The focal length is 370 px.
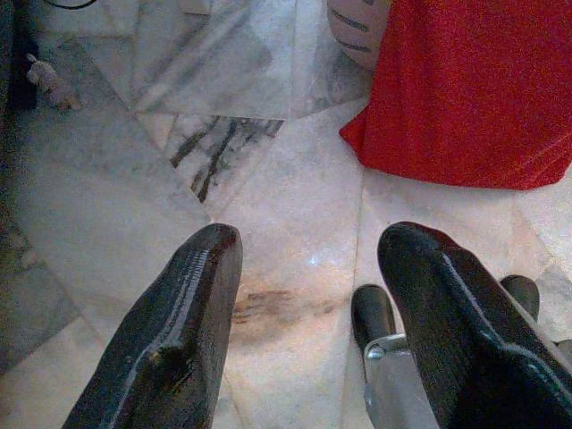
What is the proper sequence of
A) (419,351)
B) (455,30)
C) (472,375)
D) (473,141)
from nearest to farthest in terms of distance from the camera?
(472,375)
(419,351)
(455,30)
(473,141)

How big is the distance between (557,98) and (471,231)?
265mm

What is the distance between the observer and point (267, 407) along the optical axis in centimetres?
62.2

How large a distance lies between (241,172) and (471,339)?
60.8 cm

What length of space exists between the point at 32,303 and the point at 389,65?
0.71 meters

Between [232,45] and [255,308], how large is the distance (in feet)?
1.58

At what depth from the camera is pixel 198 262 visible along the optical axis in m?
0.07

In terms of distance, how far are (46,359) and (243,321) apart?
0.36 meters

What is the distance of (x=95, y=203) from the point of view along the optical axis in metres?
0.65

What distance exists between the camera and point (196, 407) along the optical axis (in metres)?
0.07

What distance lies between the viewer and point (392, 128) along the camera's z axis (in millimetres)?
521

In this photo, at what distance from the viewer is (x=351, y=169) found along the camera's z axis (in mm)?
645

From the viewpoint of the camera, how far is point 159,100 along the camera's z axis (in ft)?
2.17

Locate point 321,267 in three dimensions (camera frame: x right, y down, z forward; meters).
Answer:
(0.056, 0.097, 0.635)

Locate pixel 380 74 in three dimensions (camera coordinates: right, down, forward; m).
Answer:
(0.121, -0.184, 0.482)

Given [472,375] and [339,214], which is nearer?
[472,375]

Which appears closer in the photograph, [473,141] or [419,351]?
[419,351]

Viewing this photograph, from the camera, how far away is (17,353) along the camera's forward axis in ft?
2.11

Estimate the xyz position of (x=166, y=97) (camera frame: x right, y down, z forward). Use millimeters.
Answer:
(-226, -211, 662)

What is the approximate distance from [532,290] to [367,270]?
27.3 centimetres

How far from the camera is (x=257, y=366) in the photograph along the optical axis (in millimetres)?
626

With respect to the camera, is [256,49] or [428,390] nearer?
[428,390]

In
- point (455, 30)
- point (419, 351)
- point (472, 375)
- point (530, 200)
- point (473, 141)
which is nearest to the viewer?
point (472, 375)
